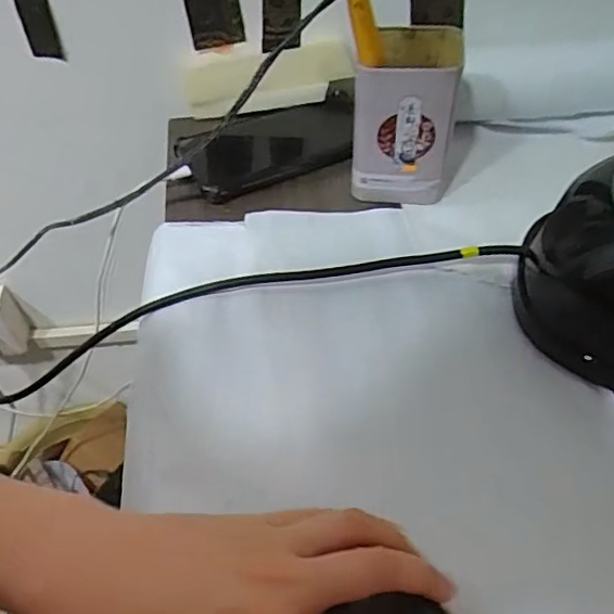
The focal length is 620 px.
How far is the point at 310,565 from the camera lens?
26.0cm

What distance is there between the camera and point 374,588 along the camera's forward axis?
0.262 meters

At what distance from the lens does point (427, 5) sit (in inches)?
20.99

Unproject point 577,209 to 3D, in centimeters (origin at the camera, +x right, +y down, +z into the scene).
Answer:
(17.4, -6.3, 40.2)

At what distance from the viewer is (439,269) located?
443 millimetres

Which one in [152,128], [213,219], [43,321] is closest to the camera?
[213,219]

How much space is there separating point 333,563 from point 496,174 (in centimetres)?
36.8

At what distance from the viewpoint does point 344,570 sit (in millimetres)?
260

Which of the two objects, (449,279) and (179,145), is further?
(179,145)

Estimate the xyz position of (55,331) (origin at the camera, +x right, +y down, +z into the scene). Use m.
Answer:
(-0.329, 0.032, 0.818)

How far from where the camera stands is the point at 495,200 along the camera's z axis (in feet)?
1.670

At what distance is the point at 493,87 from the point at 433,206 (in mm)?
124

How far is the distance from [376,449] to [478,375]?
0.259ft

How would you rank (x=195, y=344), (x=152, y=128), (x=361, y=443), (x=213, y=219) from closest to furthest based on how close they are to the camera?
(x=361, y=443)
(x=195, y=344)
(x=213, y=219)
(x=152, y=128)

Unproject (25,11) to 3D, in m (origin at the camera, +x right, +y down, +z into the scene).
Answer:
(-0.236, -0.248, 0.523)

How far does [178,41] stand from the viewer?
1.749 ft

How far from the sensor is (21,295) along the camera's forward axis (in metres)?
0.771

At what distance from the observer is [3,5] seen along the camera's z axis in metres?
0.513

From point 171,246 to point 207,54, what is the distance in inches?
8.03

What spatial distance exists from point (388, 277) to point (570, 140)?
0.773 feet

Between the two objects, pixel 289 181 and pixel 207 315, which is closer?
pixel 207 315

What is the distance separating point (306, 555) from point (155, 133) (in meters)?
0.467

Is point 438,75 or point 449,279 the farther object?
point 449,279
